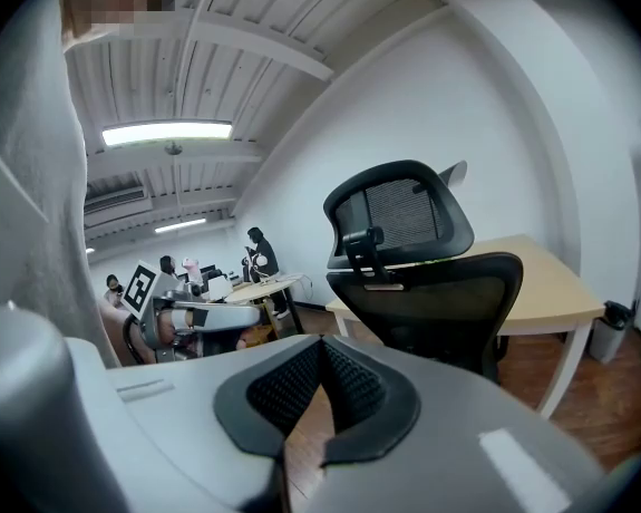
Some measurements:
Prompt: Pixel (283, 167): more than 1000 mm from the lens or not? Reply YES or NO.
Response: YES

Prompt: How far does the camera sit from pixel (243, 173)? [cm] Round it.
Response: 309 cm

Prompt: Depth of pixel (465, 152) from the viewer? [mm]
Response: 816 mm

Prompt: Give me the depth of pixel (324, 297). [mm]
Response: 2407 mm

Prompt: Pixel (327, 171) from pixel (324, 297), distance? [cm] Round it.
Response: 168 cm

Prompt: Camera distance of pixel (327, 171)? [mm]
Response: 1730 mm

